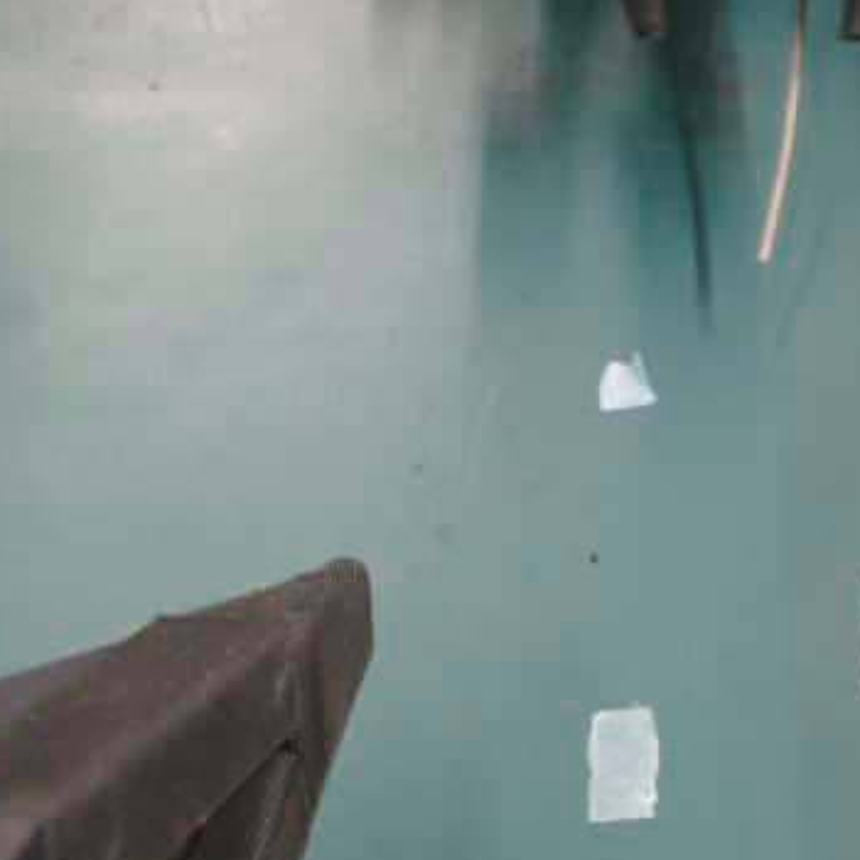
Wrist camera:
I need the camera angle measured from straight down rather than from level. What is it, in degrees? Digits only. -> 38
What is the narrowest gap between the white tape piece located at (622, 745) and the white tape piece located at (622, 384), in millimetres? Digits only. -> 57
